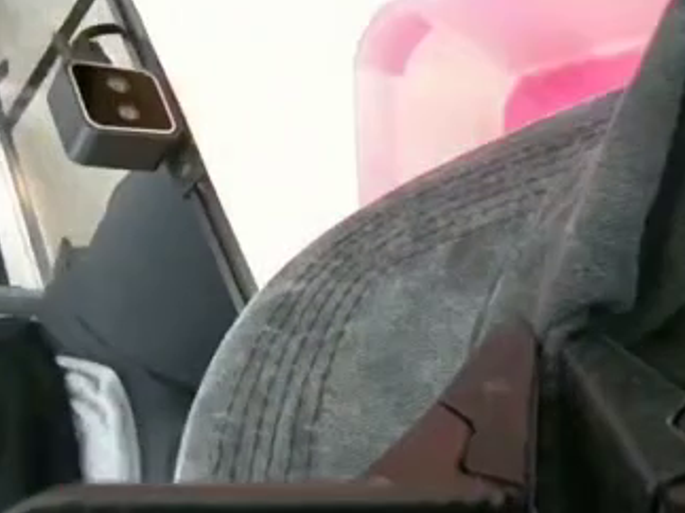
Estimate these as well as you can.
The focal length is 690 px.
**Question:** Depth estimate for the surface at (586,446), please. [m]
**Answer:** 0.079

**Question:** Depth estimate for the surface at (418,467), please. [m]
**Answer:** 0.062

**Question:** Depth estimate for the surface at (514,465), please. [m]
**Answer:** 0.061

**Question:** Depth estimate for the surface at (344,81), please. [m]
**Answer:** 0.306

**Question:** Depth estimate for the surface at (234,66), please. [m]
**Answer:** 0.359

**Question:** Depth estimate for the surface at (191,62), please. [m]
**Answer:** 0.385

